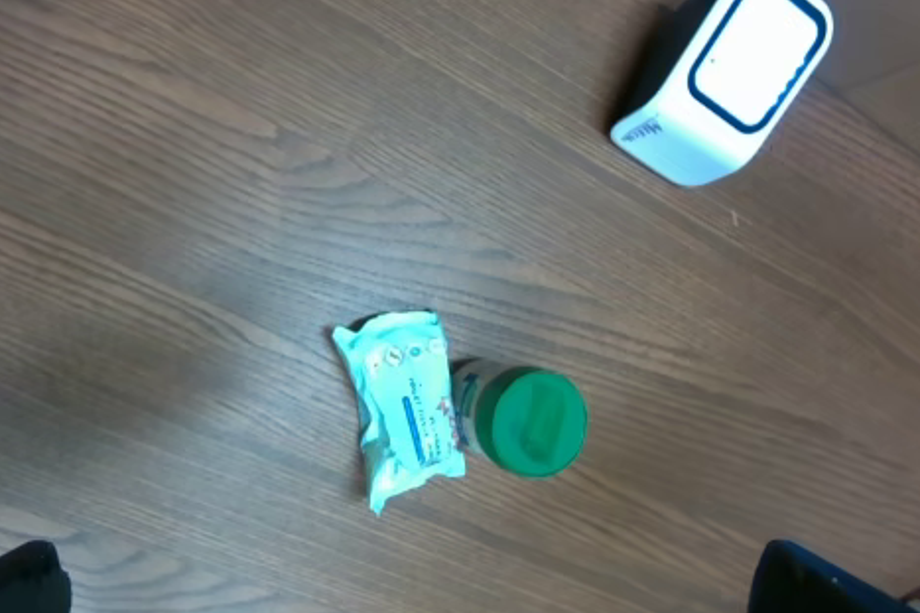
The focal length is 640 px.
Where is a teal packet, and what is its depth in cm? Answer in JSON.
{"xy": [394, 351], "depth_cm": 42.3}
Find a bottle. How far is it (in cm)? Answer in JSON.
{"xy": [521, 407], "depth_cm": 38.1}
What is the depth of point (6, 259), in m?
0.38
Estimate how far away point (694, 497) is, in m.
0.52
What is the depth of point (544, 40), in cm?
46.3
